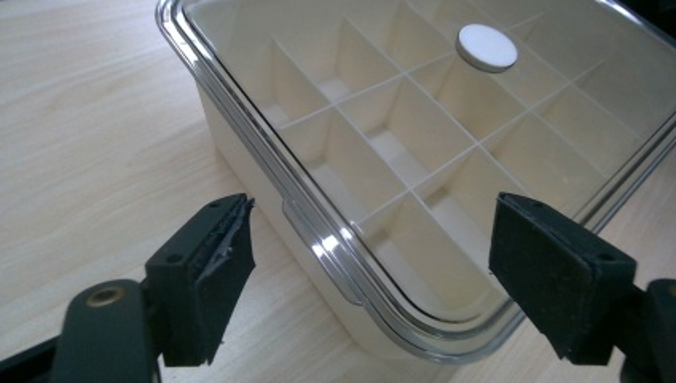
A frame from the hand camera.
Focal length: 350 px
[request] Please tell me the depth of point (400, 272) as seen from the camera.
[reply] 19.9 cm
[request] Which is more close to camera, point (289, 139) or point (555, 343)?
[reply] point (555, 343)
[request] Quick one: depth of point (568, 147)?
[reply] 21.5 cm
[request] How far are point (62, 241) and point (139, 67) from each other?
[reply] 12.9 cm
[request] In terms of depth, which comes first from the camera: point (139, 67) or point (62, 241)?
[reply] point (62, 241)
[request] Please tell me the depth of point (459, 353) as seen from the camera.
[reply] 10.6 cm
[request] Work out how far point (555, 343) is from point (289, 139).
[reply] 14.8 cm
